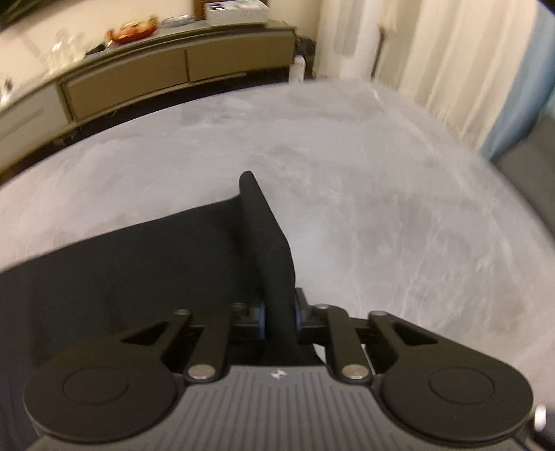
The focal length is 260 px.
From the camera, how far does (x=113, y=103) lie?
84.5cm

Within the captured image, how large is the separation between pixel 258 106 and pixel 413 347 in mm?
321

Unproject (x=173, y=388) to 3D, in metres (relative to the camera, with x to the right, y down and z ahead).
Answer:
(-0.026, 0.037, 0.050)

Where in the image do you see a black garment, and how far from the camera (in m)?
(114, 277), 0.155 m

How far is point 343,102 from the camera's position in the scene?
33.6 cm

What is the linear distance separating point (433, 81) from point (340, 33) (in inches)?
22.97

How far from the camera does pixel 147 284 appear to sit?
15.5 centimetres

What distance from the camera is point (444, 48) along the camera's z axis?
2.887 ft

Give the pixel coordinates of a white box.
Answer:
(236, 13)

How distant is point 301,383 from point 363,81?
20.07 inches

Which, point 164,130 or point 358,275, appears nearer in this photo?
point 358,275

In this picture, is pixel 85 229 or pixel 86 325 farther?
pixel 85 229

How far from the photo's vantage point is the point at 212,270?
166mm

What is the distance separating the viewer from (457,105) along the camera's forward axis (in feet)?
3.348

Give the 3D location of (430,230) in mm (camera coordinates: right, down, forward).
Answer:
(139, -6, 209)

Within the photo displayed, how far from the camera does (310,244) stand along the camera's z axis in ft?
0.623

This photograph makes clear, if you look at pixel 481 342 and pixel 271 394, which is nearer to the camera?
pixel 271 394

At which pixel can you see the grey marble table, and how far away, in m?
(381, 180), 0.240 m

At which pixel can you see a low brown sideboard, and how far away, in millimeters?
[180,69], 897 millimeters

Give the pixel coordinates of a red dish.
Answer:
(131, 31)

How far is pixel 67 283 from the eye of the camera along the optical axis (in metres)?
0.148
